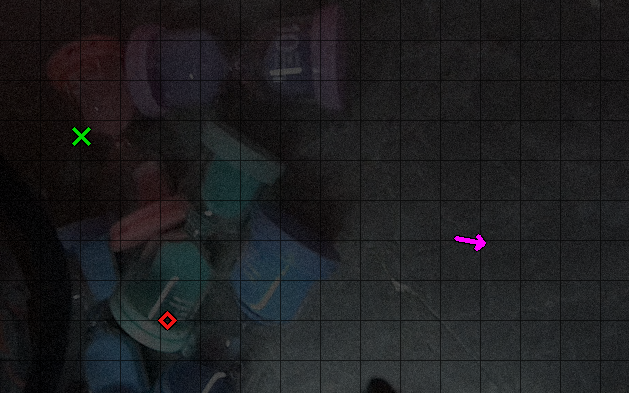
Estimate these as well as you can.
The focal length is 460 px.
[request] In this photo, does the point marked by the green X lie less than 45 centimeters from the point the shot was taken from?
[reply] Yes
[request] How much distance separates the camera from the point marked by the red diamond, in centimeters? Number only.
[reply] 21.3
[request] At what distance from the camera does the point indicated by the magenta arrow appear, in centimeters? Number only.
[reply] 22.5
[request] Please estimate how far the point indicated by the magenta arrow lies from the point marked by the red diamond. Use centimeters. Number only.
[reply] 14.6
